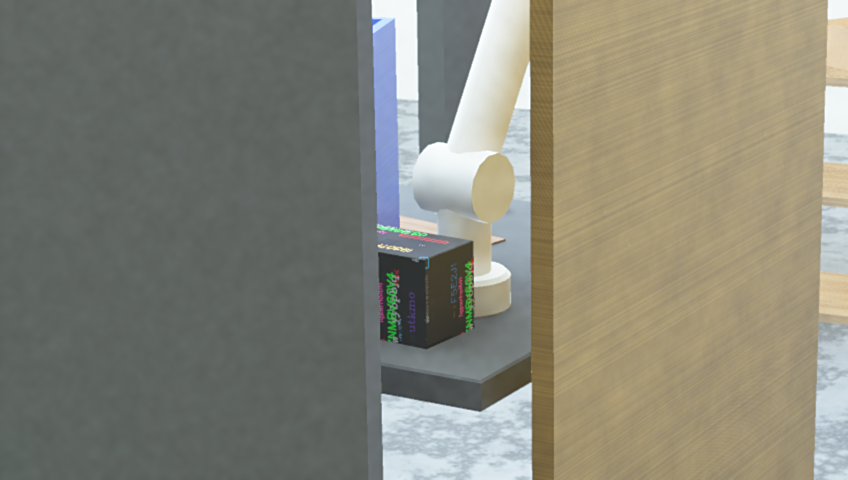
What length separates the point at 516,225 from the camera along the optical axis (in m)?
2.228

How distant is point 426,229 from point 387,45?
21.1 cm

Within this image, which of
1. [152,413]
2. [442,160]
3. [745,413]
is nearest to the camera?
[152,413]

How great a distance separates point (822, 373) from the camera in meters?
3.764

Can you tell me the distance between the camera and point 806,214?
2127 mm

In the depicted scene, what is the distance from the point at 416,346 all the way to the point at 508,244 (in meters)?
0.336

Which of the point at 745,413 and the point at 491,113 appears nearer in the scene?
the point at 491,113

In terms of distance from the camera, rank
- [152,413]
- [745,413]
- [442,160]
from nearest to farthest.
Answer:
[152,413]
[442,160]
[745,413]

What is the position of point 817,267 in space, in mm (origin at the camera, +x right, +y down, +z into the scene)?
(389, 27, 2171)

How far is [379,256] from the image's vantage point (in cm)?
184.7

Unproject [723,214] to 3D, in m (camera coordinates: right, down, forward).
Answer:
(0.266, -0.023, 1.954)

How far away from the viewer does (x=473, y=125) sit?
1.907 metres

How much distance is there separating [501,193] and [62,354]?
41.4cm

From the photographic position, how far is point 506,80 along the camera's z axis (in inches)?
75.32

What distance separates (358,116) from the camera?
1.539 m

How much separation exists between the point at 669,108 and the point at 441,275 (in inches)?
9.28

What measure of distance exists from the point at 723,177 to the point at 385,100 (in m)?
0.347

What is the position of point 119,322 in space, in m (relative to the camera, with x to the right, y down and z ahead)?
(-0.236, 0.064, 1.703)

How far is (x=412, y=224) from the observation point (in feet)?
7.310

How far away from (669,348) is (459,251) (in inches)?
7.95

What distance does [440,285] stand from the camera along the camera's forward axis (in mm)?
1842

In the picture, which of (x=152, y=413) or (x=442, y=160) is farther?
(x=442, y=160)
